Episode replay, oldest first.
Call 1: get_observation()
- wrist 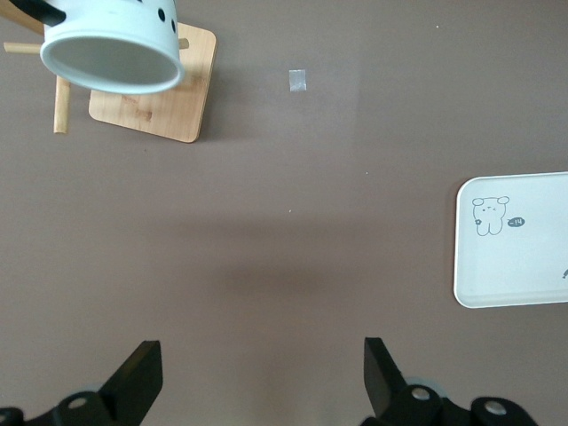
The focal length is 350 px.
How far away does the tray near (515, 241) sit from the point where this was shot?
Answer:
55.9 centimetres
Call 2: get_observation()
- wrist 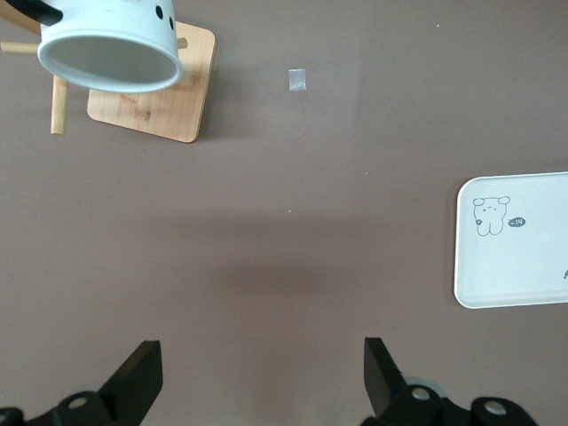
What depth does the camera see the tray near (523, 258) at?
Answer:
56.2 centimetres
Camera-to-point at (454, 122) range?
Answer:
51.9 centimetres
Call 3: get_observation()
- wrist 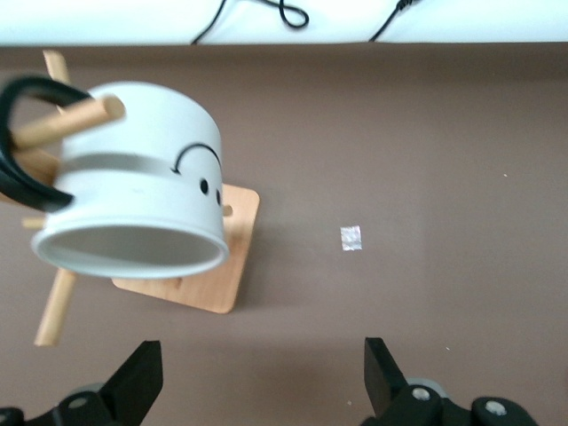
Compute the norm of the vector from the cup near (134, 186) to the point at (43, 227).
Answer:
4.6 centimetres
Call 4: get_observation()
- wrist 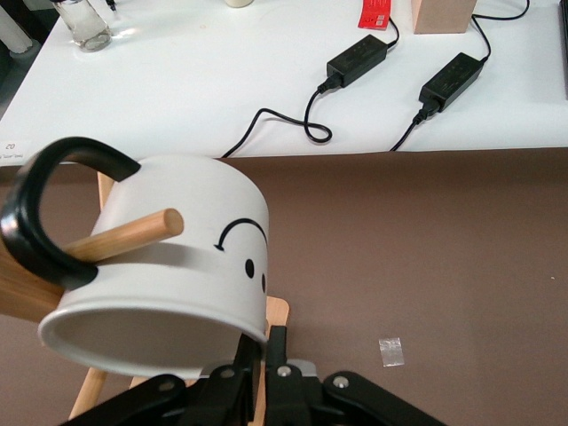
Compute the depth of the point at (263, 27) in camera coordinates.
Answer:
70.4 centimetres
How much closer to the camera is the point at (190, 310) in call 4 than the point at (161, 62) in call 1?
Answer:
15.5 centimetres
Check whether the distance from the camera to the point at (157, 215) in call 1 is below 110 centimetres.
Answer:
yep
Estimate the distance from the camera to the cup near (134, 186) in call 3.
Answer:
15.6 centimetres
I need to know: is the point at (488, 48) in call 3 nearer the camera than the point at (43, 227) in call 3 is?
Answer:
nope
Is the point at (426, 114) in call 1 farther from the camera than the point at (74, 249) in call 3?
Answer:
yep
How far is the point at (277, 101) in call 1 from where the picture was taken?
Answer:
51.1 centimetres
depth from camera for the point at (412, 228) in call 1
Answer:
55.1 centimetres
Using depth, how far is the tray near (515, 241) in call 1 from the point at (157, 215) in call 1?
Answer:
57.9 centimetres
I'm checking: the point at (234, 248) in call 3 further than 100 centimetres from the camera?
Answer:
nope
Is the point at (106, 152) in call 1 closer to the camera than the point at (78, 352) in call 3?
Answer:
nope
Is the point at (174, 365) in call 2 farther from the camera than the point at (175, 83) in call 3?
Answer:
yep
